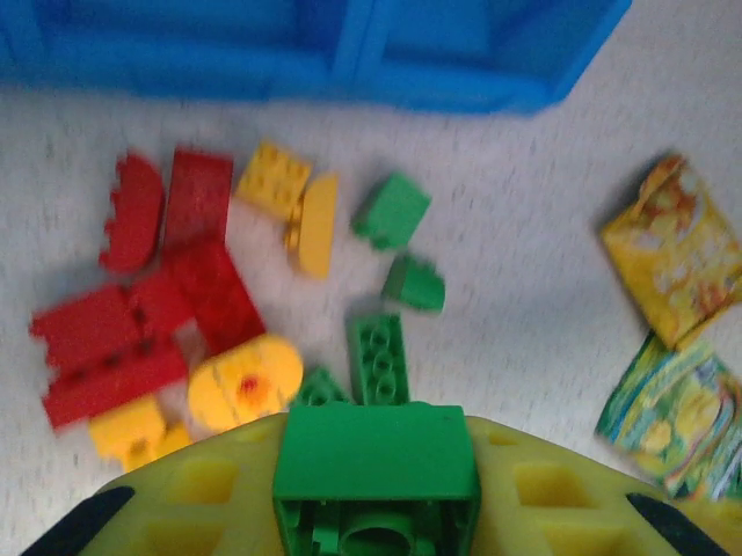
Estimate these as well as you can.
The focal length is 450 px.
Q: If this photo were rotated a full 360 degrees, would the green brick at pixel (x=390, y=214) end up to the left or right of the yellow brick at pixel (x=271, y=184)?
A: right
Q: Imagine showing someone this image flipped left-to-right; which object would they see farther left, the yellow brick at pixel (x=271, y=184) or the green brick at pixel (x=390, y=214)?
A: the green brick
